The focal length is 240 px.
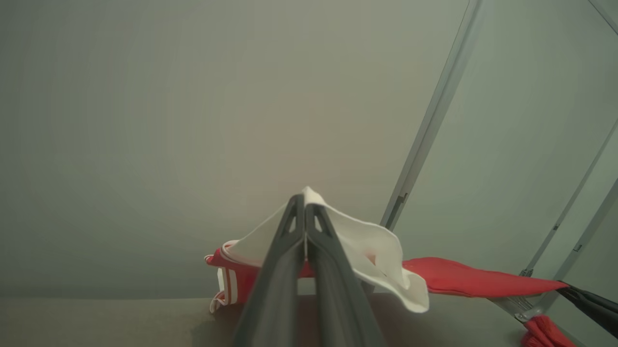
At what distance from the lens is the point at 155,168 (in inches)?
18.97

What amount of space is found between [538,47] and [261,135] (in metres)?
0.847

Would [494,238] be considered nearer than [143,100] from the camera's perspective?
No

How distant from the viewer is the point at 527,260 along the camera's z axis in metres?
1.117

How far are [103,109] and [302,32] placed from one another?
402mm

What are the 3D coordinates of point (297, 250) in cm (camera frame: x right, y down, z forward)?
(-0.3, 2.2, 7.7)

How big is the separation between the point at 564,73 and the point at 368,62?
73.7 centimetres

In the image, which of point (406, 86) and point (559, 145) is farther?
point (559, 145)

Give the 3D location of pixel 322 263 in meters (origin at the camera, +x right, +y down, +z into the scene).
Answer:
(0.004, 0.024, 0.071)

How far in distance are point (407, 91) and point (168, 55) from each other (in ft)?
1.736

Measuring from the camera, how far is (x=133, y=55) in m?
0.401

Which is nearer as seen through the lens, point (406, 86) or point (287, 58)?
point (287, 58)

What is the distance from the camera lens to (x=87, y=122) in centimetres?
41.6

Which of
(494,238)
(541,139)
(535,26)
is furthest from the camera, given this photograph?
(494,238)

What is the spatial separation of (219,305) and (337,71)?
49.8 centimetres

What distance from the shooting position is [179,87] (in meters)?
0.442

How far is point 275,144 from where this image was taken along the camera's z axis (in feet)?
1.773

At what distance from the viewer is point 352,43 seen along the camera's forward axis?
508 millimetres

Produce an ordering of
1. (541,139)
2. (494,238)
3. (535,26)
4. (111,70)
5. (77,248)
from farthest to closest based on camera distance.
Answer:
(494,238) > (541,139) > (535,26) > (77,248) > (111,70)

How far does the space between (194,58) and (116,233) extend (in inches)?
16.06

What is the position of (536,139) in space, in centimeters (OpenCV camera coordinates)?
(81.1, -16.0, 80.8)

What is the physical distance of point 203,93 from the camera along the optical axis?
1.502 feet

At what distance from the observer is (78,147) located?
0.427 m
